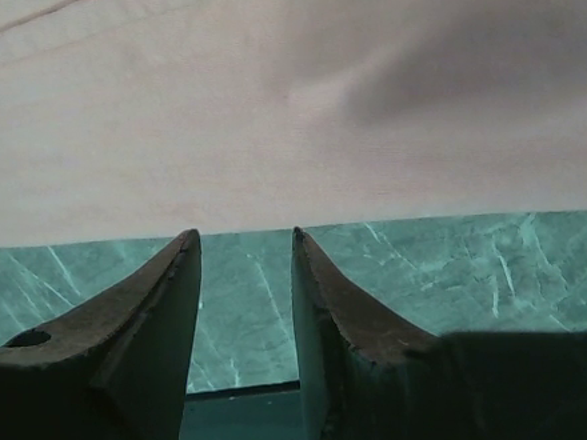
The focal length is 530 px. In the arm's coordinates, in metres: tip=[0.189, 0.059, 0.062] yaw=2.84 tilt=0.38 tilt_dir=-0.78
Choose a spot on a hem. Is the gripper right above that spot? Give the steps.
Hem: at (226, 207)
Spot straight below the gripper: (298, 137)
Error right in the image ≈ -0.030 m
Error up in the image ≈ -0.042 m
Image right, in the arm's axes = (cos(yaw), sin(yaw)) = (cos(2.84), sin(2.84)) = (-0.955, 0.297)
Image up, in the arm's axes = (-sin(yaw), cos(yaw)) = (-0.297, -0.955)
Move = error right × image right + error up × image up = -0.030 × (-0.955, 0.297) + (-0.042) × (-0.297, -0.955) = (0.041, 0.031) m
Target = tip + move = (0.189, 0.059) + (0.041, 0.031) = (0.230, 0.090) m
Length of the move = √(0.041² + 0.031²) = 0.051 m
Lined up (within 0.02 m)? 0.051 ≥ 0.02, so no
